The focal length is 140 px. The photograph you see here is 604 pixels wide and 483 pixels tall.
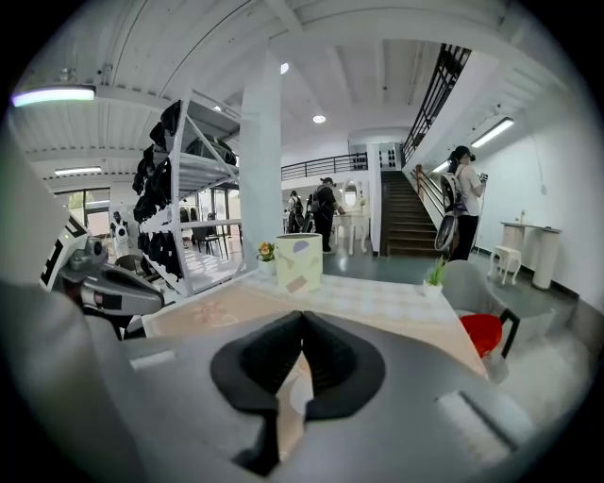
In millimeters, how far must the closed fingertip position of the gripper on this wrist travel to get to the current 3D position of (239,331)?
279

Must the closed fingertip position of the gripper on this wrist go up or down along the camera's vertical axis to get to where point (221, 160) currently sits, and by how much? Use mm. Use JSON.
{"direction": "up", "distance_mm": 616}

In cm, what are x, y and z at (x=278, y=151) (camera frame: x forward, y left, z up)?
(100.8, 19.8, 71.8)

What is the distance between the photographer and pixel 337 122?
458.8 centimetres

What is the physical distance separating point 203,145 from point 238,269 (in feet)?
3.150

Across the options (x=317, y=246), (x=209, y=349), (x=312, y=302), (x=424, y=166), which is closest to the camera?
(x=209, y=349)

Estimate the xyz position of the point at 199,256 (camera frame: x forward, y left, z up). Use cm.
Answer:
(151.2, 127.5, -17.3)

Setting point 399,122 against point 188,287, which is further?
point 399,122

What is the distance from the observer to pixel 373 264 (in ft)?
7.073

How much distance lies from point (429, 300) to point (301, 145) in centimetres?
730.3

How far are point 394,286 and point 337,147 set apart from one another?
6.742 m

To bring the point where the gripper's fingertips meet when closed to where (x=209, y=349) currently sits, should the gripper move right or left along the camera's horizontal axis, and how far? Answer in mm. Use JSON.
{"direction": "left", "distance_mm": 190}

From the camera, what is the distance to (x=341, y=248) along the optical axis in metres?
3.195

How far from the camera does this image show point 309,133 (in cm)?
544.8

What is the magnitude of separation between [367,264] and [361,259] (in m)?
0.222

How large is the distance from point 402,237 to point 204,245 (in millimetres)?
4553

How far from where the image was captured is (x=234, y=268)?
45.42 inches

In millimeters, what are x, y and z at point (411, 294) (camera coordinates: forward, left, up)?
(390, -358, -175)

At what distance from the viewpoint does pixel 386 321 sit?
29.7cm

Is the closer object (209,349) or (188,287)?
(209,349)

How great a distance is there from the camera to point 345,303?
39.5 centimetres

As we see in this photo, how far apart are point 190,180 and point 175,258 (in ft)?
2.942

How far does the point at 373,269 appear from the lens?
196.6 centimetres

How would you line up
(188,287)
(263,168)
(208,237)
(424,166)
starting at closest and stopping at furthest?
(188,287) < (263,168) < (208,237) < (424,166)

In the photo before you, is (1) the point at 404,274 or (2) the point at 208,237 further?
(2) the point at 208,237

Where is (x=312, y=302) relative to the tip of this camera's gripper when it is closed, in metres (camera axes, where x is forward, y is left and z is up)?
(0.305, -0.034, -0.130)

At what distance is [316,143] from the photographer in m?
5.702
